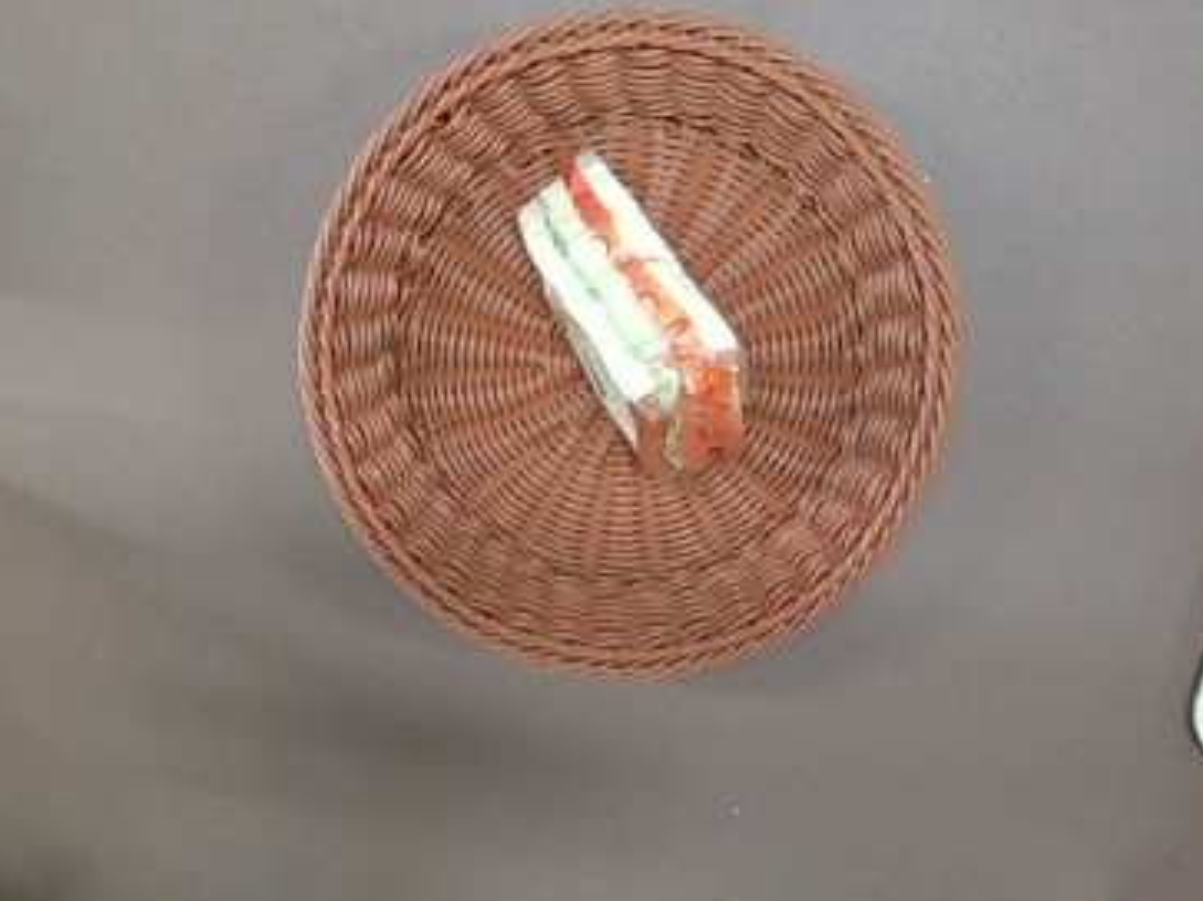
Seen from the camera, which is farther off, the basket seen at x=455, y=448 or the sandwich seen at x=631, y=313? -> the basket
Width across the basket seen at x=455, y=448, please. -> 293 millimetres
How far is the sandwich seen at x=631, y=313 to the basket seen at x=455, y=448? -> 146 millimetres
